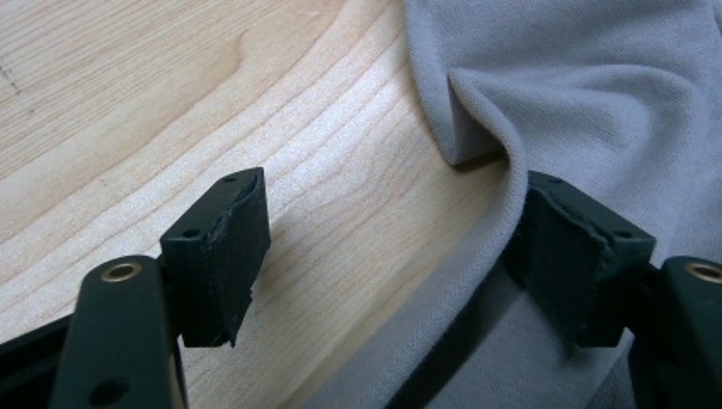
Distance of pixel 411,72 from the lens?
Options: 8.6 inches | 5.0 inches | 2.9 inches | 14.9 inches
5.0 inches
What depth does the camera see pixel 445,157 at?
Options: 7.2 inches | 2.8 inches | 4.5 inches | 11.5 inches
4.5 inches
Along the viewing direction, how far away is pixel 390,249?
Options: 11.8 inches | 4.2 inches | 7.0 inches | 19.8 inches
4.2 inches
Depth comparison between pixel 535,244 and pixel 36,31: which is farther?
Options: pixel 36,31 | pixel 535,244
pixel 36,31
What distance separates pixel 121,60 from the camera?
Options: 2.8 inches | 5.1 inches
5.1 inches
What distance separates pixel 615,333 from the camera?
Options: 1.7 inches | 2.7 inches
2.7 inches
